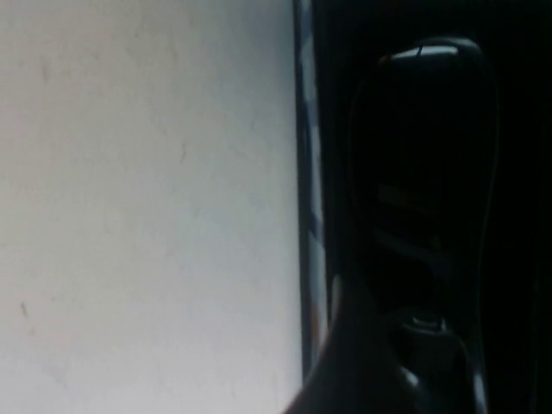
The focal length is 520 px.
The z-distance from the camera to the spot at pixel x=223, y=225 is 17.4 centimetres.
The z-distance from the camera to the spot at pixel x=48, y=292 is 17.6 centimetres.
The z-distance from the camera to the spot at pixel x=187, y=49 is 16.5 centimetres.
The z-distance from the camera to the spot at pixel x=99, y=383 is 18.0 centimetres.
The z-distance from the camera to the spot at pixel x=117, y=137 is 16.8 centimetres.
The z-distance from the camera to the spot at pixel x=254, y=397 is 18.3 centimetres.
